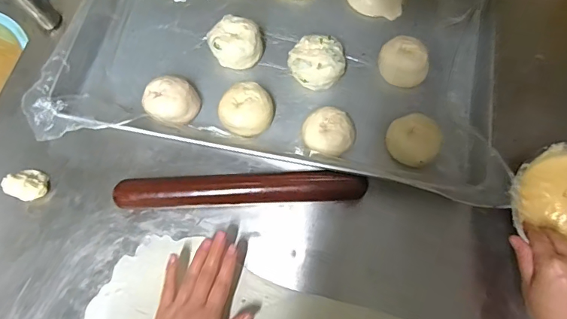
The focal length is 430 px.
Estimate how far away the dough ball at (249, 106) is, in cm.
60.8
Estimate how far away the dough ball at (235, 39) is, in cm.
64.5
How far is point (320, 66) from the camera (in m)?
0.604
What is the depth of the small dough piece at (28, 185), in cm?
58.1
